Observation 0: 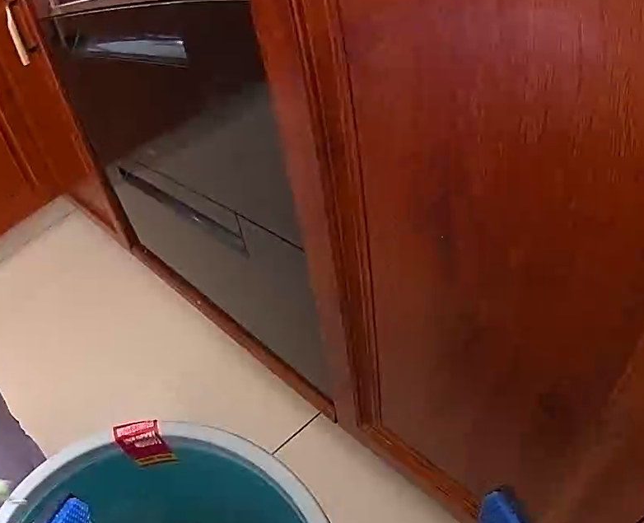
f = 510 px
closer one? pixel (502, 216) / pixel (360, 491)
pixel (502, 216)
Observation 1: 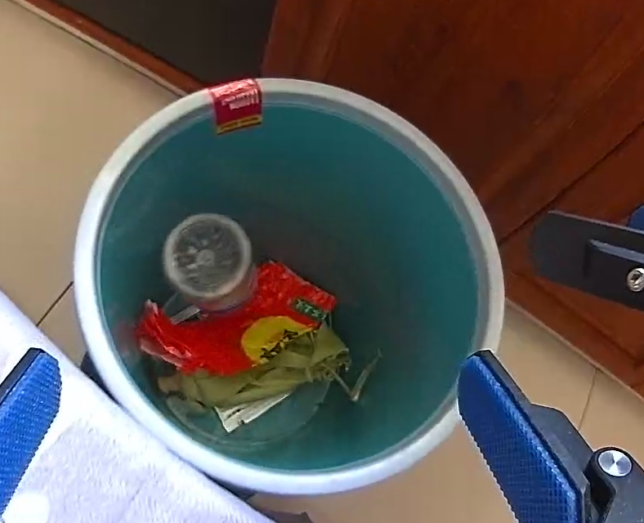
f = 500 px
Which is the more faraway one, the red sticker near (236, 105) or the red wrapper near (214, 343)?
the red wrapper
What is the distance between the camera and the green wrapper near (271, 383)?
43.5 centimetres
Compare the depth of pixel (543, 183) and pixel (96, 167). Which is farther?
pixel (96, 167)
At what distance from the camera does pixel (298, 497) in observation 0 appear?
24.7 centimetres
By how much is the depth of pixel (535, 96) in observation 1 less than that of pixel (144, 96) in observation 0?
13.0 centimetres
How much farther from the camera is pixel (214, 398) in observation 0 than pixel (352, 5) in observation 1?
37.5 centimetres
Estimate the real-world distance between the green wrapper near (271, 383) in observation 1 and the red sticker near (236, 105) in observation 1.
25.0 centimetres
